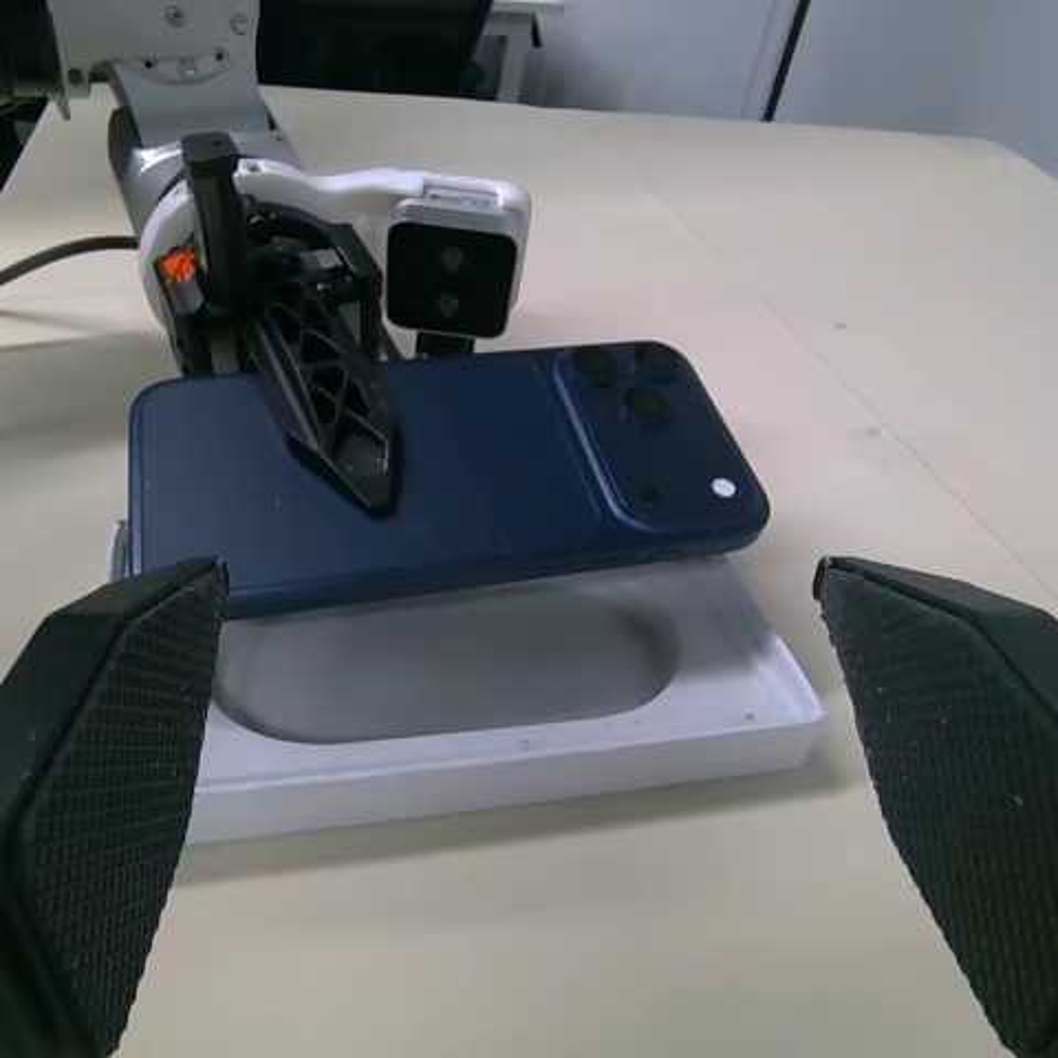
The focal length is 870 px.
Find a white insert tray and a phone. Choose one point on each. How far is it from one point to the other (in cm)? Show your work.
White insert tray: pixel (642, 677), depth ≈ 23.0 cm
Phone: pixel (549, 461), depth ≈ 20.9 cm
Difference in the image plane ≈ 6.2 cm
Depth difference = 23.0 - 20.9 = 2.1 cm
Total distance = √(difference in the image plane² + depth difference²) = √(6.2² + 2.1²) = 6.5 cm
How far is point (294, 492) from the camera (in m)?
0.198
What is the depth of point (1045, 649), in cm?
6.9
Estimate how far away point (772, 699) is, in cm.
21.8
